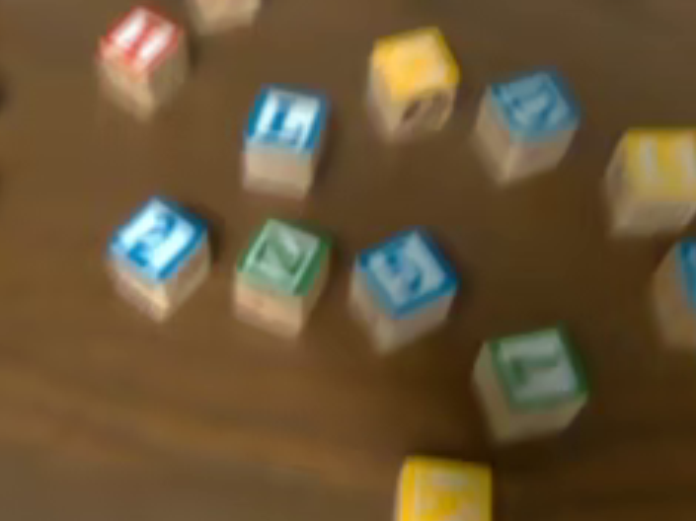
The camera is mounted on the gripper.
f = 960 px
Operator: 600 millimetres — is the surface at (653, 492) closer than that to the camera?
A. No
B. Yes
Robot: B
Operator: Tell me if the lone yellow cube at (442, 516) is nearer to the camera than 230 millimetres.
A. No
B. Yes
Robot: A
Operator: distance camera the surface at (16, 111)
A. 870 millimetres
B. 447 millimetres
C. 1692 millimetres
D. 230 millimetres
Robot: B
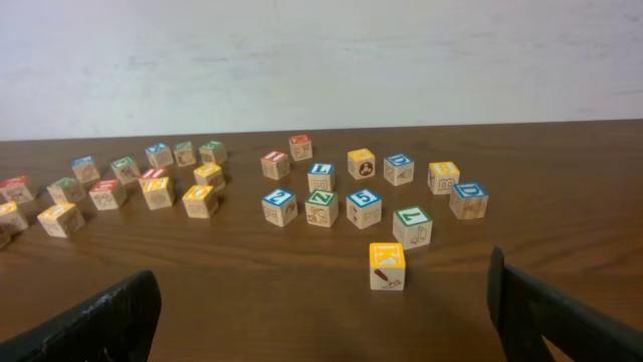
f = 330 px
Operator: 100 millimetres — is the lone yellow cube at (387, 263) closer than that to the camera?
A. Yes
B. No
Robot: B
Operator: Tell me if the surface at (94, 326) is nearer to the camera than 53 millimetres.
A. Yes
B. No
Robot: B
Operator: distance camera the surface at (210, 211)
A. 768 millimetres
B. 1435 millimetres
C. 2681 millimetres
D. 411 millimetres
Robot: D
